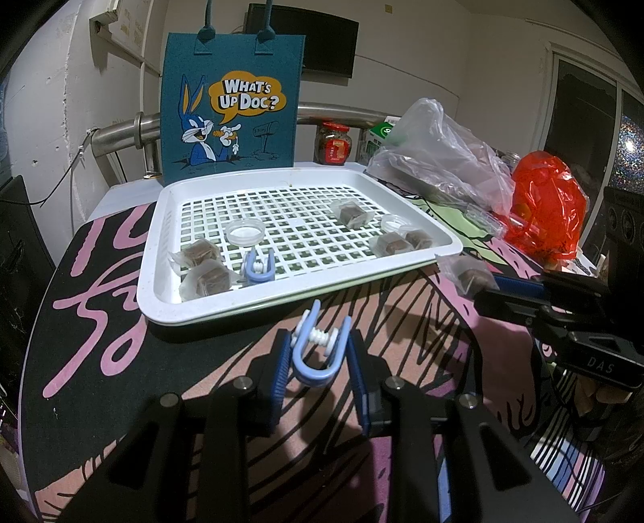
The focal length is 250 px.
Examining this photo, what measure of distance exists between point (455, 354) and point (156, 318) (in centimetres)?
22.0

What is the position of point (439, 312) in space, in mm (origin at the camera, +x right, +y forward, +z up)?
(113, 210, -38)

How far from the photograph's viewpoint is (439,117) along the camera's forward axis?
1.151 feet

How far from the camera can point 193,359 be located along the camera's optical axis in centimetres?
14.6

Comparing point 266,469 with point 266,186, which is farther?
point 266,186

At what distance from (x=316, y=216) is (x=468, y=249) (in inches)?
8.72

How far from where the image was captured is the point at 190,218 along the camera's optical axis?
26.6cm

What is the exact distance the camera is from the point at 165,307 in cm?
13.3

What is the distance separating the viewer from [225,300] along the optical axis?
0.144 metres

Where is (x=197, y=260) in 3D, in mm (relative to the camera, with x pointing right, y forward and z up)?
(-99, 185, 9)

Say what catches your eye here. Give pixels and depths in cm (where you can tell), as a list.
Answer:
- blue clip [256,269]: 18.7 cm
- red bag [548,206]
- white slotted tray [160,278]: 16.3 cm
- wrapped brown cube [467,276]: 13.4 cm
- clear plastic bag [439,157]
- jar [334,143]: 51.5 cm

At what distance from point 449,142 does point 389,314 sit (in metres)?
0.376

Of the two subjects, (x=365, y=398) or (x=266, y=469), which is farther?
(x=266, y=469)

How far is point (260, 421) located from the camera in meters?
0.064

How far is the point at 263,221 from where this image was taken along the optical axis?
275mm

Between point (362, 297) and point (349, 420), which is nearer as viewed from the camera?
point (349, 420)

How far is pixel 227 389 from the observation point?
0.235 feet

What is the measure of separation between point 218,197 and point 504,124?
2544 mm
